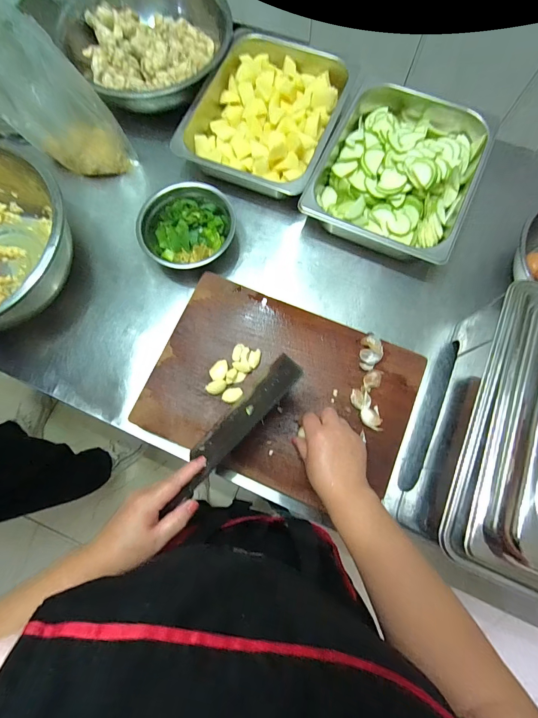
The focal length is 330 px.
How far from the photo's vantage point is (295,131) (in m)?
0.630

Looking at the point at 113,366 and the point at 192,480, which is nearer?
the point at 192,480

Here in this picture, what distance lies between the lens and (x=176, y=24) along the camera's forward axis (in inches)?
27.45

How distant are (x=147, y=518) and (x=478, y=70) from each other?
165.7 cm

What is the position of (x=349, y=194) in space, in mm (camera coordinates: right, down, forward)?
(139, -283, 575)

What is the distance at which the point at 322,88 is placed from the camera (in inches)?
25.42

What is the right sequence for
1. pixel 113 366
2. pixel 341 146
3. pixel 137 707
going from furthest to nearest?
pixel 341 146
pixel 113 366
pixel 137 707

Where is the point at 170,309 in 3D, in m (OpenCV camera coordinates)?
(-0.174, -0.087, 0.588)

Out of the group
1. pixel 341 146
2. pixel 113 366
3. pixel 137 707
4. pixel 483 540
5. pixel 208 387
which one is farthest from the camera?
pixel 341 146

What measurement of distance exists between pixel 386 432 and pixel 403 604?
23.3 cm

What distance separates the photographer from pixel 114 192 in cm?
67.6

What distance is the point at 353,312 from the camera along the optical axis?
0.585 m

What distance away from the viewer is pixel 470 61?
1.151 meters

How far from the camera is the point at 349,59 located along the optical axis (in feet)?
4.146

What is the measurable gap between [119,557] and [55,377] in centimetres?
34.5

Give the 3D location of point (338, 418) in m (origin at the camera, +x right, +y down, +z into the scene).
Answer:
(0.094, 0.081, 0.453)

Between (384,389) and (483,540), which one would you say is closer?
(483,540)

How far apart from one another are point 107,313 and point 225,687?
1.829ft

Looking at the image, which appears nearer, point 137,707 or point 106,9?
point 137,707

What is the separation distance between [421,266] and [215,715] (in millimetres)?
618

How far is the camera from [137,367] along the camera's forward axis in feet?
1.858

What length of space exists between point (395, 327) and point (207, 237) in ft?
1.216

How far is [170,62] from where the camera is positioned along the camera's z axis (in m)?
0.682
